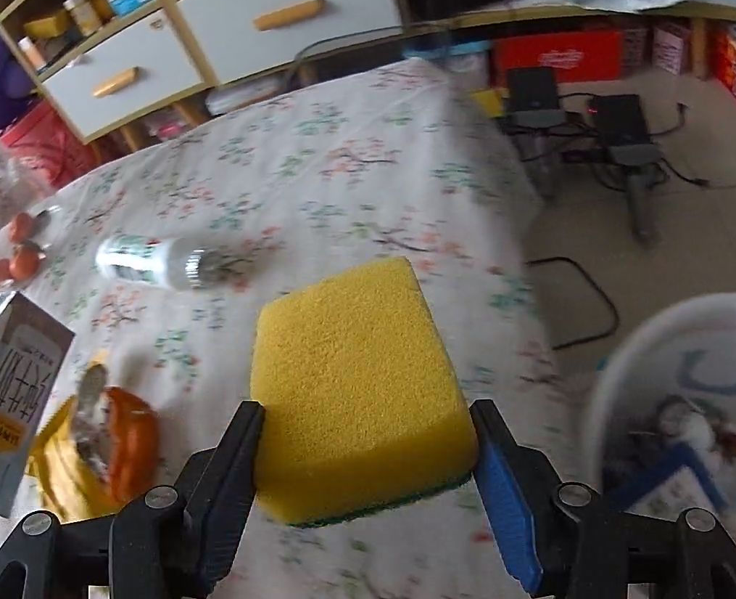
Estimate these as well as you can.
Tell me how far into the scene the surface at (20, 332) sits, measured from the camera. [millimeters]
183 mm
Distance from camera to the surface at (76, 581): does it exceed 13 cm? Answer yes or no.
no
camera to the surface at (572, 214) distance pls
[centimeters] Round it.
62 cm
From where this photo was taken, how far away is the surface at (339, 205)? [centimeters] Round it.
29 cm
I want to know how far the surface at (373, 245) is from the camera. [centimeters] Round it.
27 cm
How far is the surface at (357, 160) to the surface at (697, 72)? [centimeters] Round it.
93 cm
